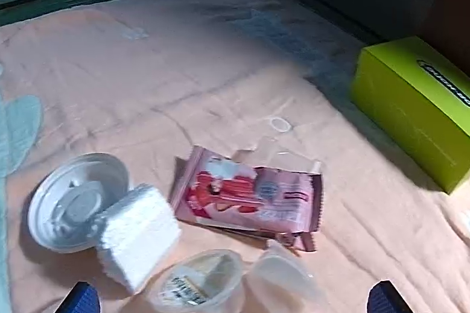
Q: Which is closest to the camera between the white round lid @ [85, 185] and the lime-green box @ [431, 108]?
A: The white round lid is closer.
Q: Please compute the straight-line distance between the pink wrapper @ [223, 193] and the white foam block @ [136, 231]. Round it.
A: Roughly 11 cm in a straight line.
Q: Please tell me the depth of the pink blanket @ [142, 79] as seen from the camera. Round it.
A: Approximately 44 cm.
